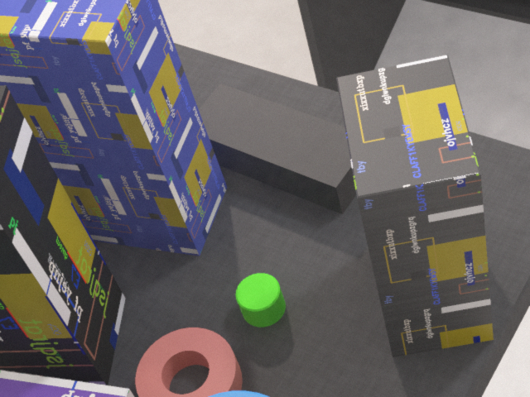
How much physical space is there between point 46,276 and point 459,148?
251 mm

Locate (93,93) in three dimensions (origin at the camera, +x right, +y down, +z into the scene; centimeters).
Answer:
(-10.4, -6.4, 65.0)

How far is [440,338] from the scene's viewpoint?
67.4 cm

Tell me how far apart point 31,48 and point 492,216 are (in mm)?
330

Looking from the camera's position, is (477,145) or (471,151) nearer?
(471,151)

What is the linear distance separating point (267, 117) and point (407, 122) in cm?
22.9

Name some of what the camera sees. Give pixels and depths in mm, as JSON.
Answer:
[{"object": "box", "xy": [419, 203], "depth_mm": 567}]

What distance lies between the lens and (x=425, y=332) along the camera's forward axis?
667 mm

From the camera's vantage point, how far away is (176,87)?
0.701 meters

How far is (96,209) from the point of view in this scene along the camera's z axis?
2.494 feet

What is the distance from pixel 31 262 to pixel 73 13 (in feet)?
0.485

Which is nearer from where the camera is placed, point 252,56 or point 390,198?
point 390,198

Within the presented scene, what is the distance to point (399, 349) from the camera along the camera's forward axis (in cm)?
68.0

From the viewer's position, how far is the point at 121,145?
2.249 feet

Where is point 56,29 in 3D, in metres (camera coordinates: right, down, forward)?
(-0.121, -0.098, 0.622)

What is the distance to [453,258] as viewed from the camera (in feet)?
1.994

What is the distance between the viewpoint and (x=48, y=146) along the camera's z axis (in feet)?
2.339

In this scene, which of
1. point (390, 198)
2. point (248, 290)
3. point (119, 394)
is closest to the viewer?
point (390, 198)
